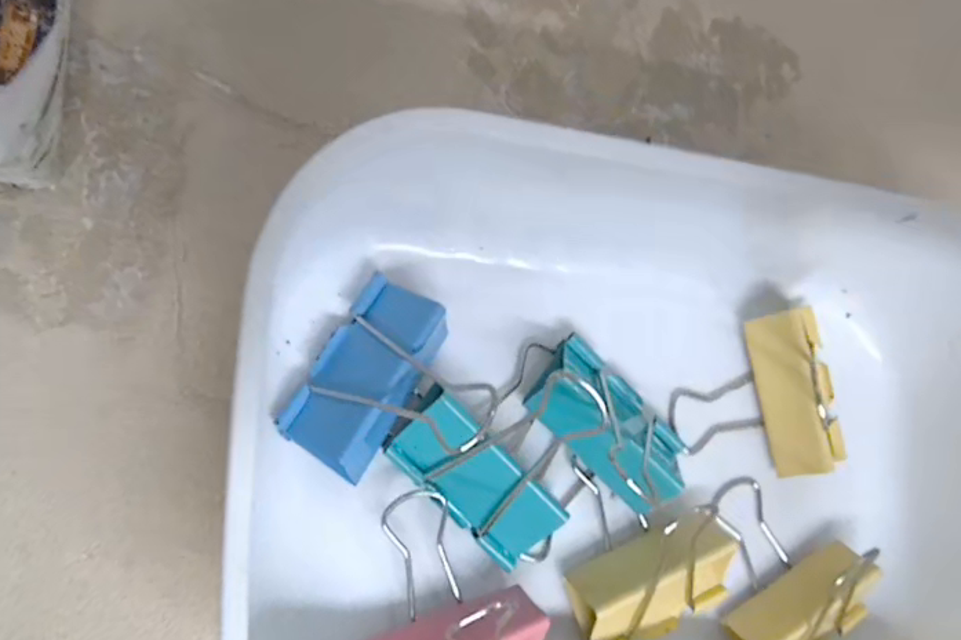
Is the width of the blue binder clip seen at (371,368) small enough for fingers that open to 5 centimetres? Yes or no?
Yes
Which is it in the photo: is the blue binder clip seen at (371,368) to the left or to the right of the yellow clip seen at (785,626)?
Left
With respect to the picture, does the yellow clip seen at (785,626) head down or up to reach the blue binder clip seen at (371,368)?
Up
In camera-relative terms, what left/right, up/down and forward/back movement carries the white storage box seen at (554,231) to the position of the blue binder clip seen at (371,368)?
Left 5.1 centimetres; down 3.8 centimetres; back 1.8 centimetres
